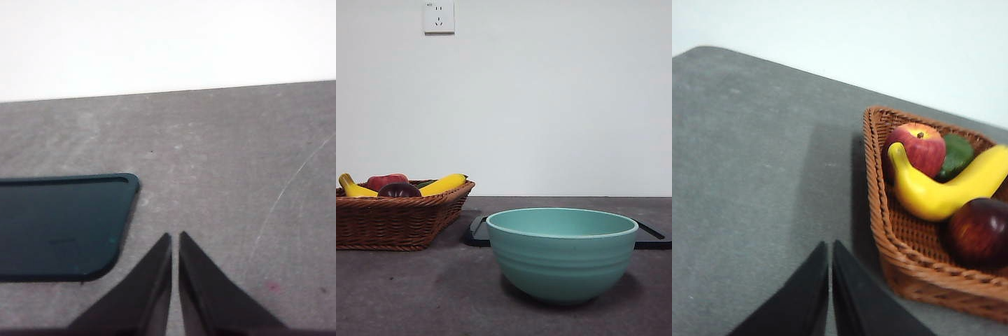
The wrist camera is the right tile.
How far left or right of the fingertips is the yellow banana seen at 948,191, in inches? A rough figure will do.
5 inches right
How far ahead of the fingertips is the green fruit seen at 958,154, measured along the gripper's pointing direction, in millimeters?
approx. 272 millimeters
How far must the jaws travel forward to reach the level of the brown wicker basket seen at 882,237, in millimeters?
approx. 91 millimeters
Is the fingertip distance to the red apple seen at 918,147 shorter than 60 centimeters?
yes
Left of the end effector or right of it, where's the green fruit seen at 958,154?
right
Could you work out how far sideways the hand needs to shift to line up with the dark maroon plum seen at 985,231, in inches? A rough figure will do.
5 inches right
